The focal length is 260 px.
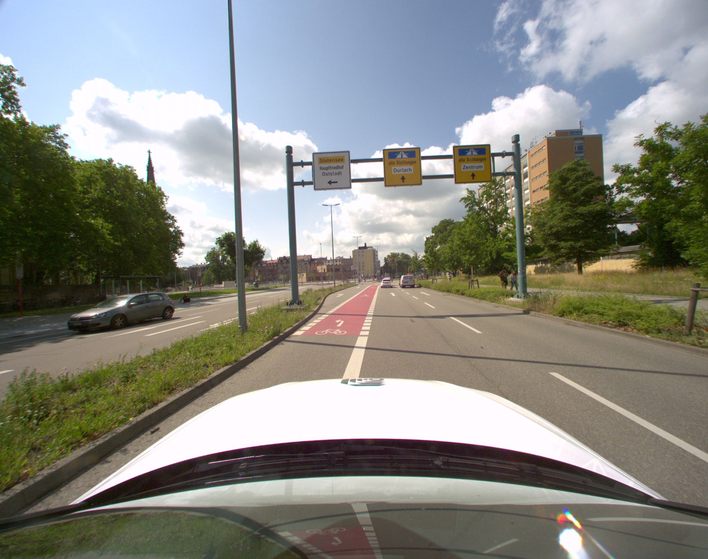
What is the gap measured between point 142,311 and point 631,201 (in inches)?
706

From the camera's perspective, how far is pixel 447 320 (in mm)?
8956

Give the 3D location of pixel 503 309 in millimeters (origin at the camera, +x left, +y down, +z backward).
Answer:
(-6243, 1348, -11441)

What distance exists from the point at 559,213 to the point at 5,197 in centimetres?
3886

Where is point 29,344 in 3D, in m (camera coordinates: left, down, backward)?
(11.12, 2.21, -8.94)

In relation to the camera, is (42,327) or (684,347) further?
(42,327)

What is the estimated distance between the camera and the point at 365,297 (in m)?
21.8

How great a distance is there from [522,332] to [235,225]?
8071 millimetres

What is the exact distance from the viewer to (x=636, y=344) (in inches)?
213

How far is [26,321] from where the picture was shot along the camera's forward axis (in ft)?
48.9

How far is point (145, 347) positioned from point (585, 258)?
3049 cm

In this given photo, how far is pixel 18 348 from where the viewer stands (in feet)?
27.8

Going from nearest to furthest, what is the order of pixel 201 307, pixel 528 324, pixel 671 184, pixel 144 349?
pixel 671 184
pixel 144 349
pixel 528 324
pixel 201 307

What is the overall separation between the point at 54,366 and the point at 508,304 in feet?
48.9

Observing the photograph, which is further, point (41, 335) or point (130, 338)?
point (41, 335)

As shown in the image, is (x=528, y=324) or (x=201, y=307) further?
(x=201, y=307)

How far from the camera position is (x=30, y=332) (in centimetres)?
1220

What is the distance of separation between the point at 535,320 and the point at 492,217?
119ft

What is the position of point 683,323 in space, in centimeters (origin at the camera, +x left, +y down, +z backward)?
(-781, 109, -639)

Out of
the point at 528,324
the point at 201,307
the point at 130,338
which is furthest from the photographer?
the point at 201,307

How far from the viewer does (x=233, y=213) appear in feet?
23.1

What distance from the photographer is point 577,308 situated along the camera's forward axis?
858 centimetres

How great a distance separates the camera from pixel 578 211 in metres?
23.0
